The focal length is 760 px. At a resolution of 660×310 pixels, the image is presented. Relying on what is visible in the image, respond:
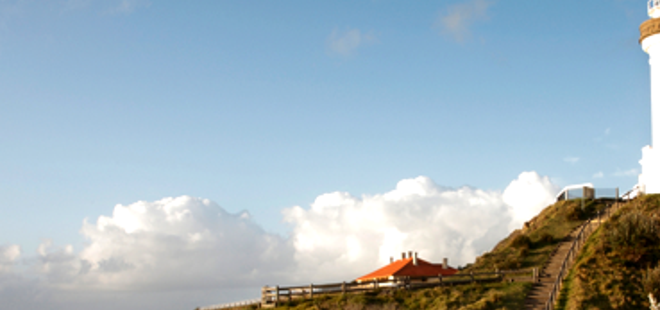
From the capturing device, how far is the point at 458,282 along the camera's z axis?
36239 mm

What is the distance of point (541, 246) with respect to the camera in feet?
136

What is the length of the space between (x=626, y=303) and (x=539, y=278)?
6.00 metres

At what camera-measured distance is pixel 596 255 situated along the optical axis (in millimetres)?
34167

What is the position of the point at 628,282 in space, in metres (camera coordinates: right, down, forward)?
(12.87, 5.46, 30.96)

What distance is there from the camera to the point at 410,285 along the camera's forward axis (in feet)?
119

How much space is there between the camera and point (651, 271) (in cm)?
3017

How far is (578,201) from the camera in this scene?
152 ft

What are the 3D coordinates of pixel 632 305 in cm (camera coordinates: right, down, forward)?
(1217, 605, 2887)

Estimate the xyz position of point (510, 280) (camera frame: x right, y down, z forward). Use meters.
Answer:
(8.64, 6.00, 35.17)

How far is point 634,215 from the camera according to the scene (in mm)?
35635

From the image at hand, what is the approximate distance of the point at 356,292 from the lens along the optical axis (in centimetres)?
3701

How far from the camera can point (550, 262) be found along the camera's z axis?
123ft
